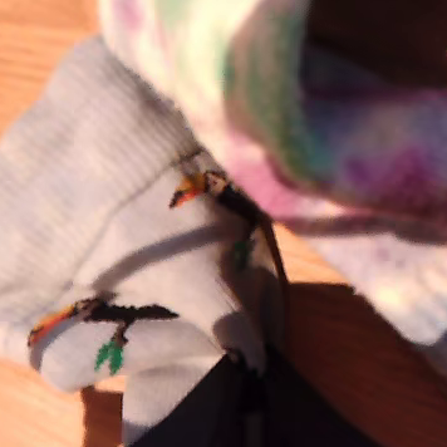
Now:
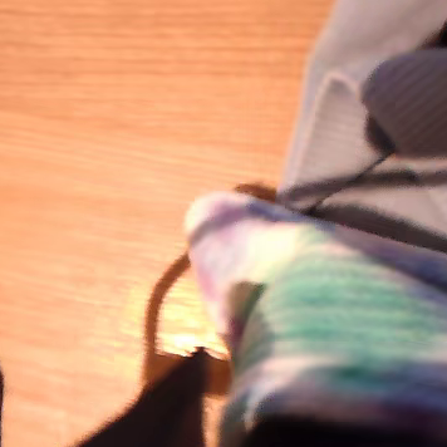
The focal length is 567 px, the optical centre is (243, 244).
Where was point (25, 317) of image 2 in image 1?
out of view
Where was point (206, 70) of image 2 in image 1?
out of view
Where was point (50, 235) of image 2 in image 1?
out of view
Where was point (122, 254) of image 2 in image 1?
out of view
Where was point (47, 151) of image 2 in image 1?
out of view
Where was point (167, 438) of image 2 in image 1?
on the gripper
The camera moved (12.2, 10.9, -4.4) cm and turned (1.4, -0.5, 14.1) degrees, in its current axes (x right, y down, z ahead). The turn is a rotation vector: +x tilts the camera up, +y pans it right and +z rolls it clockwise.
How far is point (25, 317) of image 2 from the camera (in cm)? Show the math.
In image 1: out of view, so can't triangulate
Depth ~ 16.9 cm
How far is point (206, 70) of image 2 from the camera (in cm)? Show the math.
In image 1: out of view, so can't triangulate
Depth ~ 15.7 cm
